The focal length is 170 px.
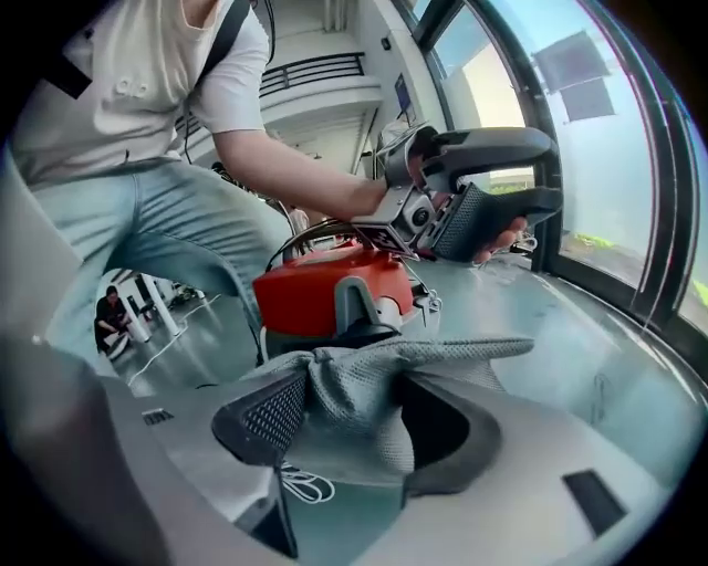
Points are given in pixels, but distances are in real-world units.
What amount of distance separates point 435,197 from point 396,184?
3.7cm

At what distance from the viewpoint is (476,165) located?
9.7 centimetres

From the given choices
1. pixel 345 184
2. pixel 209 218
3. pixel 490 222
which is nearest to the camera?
pixel 490 222

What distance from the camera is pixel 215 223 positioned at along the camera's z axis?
214 millimetres

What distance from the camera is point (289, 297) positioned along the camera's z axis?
0.14 m

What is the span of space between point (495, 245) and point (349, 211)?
14.2 centimetres

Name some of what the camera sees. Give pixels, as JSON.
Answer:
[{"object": "grey dust bag", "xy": [365, 387]}]

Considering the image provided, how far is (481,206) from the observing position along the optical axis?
113 mm

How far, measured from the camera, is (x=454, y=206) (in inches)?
4.86

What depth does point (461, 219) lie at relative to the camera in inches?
4.79

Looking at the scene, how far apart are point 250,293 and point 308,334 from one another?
213mm

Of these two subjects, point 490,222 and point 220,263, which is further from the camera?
point 220,263

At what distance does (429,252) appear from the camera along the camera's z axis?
14.0 cm

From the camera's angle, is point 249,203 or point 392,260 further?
point 249,203

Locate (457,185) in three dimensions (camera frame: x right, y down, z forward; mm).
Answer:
(93, -92, 123)

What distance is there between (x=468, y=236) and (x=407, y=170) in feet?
0.25

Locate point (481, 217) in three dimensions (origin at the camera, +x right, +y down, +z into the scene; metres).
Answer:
(0.107, -0.059, 0.115)

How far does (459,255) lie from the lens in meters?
0.13
